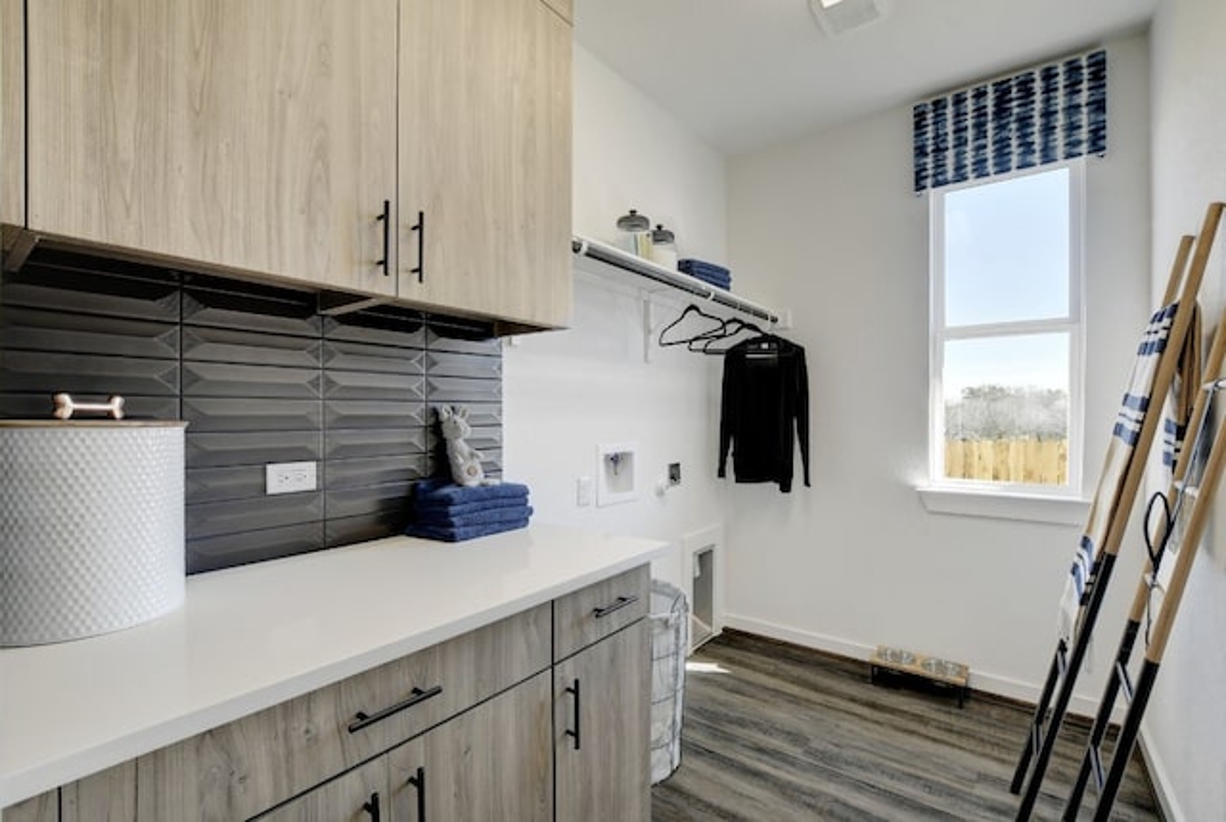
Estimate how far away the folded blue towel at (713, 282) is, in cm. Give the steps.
Endpoints: (694, 277), (731, 279)
Actual size ≈ 17.7 cm
Size in pixels = √((731 - 694)² + (279 - 277)²) = 37 px
Focal length ≈ 580 px
Depth = focal length × actual size / size in pixels = 580 × 17.7 / 37 = 277.5 cm
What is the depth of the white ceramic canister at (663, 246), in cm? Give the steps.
Endpoints: (663, 224), (665, 267)
Actual size ≈ 18.5 cm
Size in pixels = √((665 - 663)² + (267 - 224)²) = 43 px
Depth = focal length × actual size / size in pixels = 580 × 18.5 / 43 = 249.5 cm
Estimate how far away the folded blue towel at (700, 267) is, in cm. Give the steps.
Endpoints: (677, 263), (730, 274)
Actual size ≈ 25.2 cm
Size in pixels = √((730 - 677)² + (274 - 263)²) = 54 px
Depth = focal length × actual size / size in pixels = 580 × 25.2 / 54 = 270.7 cm
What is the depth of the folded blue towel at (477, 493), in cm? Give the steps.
Endpoints: (412, 493), (529, 493)
Actual size ≈ 33.5 cm
Size in pixels = 529 - 412 = 117 px
Depth = focal length × actual size / size in pixels = 580 × 33.5 / 117 = 166.1 cm
